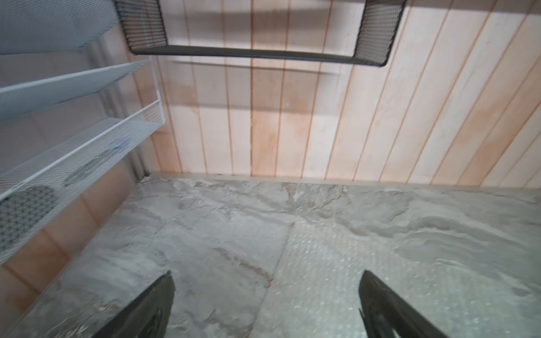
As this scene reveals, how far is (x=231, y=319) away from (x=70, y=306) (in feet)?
0.682

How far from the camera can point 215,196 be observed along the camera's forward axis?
40.7cm

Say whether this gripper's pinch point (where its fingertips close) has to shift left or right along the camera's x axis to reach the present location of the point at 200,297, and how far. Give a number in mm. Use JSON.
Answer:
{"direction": "left", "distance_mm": 88}

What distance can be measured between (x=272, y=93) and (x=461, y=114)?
40.0 centimetres

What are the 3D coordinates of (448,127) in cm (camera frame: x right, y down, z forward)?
(39.9, -9.2, 41.3)

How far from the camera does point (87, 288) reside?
0.258 m

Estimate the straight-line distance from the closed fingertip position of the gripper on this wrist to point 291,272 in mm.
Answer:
212

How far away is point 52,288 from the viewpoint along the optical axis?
0.842ft

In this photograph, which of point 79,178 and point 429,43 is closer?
point 79,178

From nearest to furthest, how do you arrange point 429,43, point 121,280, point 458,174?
point 121,280 < point 429,43 < point 458,174

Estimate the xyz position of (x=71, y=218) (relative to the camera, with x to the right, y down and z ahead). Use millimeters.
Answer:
(-339, 76, 329)

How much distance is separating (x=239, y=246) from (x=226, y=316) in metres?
0.094

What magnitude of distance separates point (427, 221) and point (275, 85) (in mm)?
389

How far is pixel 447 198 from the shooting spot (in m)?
0.422

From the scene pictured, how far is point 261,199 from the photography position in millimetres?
402

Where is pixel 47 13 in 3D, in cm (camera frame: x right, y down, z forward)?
(-28.9, -19.7, 25.0)

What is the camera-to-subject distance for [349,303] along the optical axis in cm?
25.2

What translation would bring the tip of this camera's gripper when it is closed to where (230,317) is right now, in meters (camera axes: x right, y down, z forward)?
(-0.045, 0.120, 0.142)

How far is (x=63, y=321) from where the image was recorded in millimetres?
229

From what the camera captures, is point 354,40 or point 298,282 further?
point 354,40

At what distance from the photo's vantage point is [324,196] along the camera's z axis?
419 millimetres

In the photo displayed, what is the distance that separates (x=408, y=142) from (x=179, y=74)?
51.6 centimetres

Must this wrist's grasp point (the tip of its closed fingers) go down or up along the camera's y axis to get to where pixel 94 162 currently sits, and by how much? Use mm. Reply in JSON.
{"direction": "up", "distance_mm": 62}

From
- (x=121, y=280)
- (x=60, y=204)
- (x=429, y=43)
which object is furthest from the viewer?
(x=429, y=43)

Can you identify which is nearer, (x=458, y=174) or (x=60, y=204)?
(x=60, y=204)

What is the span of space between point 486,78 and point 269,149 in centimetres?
44.0

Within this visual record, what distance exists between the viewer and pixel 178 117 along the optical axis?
0.419 m
